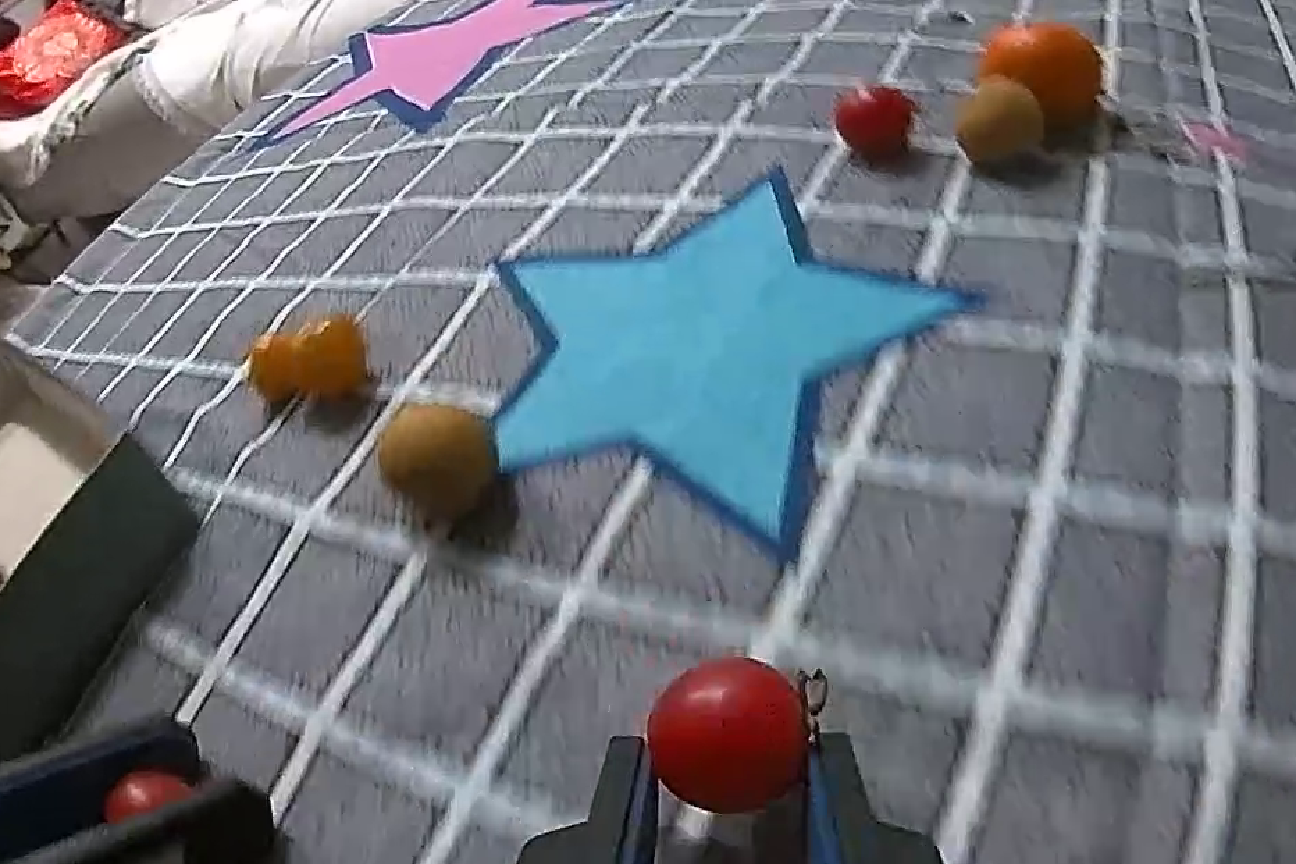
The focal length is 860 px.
Suppose the frame were flipped horizontally; would the red tomato located at (725, 732) then be rightward of the pink star located at (415, 73)? No.
Hit the pink star located at (415, 73) from its right side, as seen in the image: would it move toward the picture's middle? No.
Treated as a south-up map, would the red tomato located at (725, 732) lie to the north of the blue star located at (693, 355)? Yes.
If the photo were read like a map with north at the top, which of the red tomato located at (725, 732) or the pink star located at (415, 73) would be further south? The red tomato.
